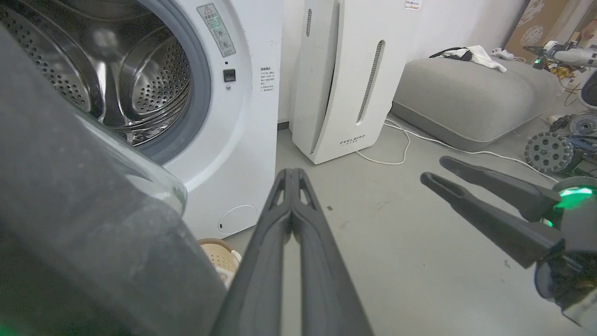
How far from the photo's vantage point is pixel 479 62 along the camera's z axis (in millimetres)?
1429

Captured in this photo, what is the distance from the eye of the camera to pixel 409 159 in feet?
3.663

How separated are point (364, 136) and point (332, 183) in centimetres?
26.5

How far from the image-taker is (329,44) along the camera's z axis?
711mm

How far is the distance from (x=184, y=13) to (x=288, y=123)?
86.3 centimetres

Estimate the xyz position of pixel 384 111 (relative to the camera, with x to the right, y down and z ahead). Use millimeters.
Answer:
(370, -214, 949)

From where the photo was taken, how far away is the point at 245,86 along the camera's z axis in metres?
0.434

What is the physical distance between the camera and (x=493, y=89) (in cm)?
108.2

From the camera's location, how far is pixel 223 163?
1.619 feet

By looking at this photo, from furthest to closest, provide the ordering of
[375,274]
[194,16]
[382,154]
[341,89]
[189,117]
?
[382,154], [341,89], [375,274], [189,117], [194,16]

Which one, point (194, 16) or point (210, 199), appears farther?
point (210, 199)

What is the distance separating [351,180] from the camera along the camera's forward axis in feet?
3.102

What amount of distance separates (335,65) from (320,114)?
201mm

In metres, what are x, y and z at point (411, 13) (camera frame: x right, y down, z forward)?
(0.375, -0.484, 0.716)

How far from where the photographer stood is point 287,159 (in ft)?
3.312

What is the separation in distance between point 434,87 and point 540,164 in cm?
72.1

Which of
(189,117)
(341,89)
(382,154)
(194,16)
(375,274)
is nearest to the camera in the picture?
(194,16)

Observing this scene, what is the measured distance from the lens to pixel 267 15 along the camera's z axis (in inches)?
14.36

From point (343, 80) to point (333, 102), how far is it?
0.080m

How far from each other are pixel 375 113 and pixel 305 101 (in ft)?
0.955

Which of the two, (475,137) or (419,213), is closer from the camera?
(419,213)

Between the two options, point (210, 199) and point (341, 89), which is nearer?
point (210, 199)

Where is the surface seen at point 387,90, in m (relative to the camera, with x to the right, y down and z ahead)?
(0.356, -0.279, 0.879)
